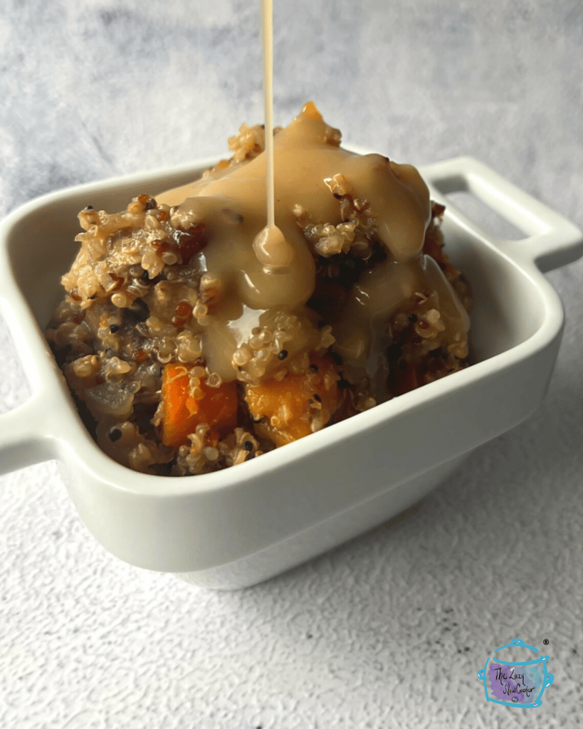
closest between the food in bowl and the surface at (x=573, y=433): the food in bowl
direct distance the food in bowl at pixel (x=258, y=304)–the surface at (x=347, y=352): 26 millimeters
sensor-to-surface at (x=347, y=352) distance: 297 millimeters
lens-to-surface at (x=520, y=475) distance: 356 millimeters
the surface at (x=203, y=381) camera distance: 287 millimeters
